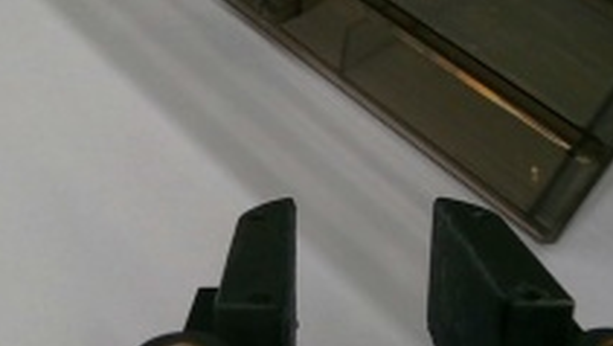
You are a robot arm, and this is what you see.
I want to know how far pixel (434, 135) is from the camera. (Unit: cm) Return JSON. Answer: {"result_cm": 18.1}
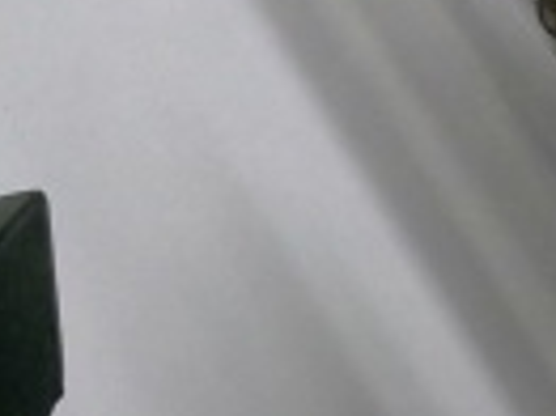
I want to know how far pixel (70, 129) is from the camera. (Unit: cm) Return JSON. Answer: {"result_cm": 17.5}
